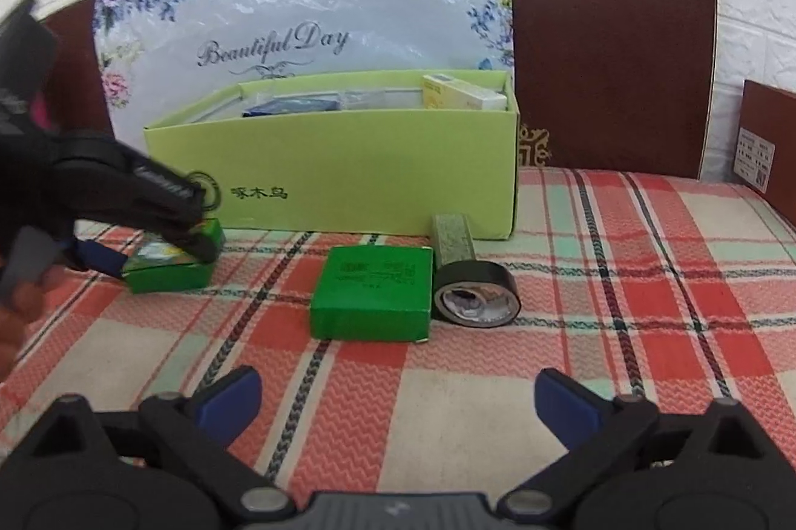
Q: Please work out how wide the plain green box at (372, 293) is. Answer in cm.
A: Around 6.0 cm, I'd say.
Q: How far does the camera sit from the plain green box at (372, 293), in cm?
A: 22.7 cm from the camera.
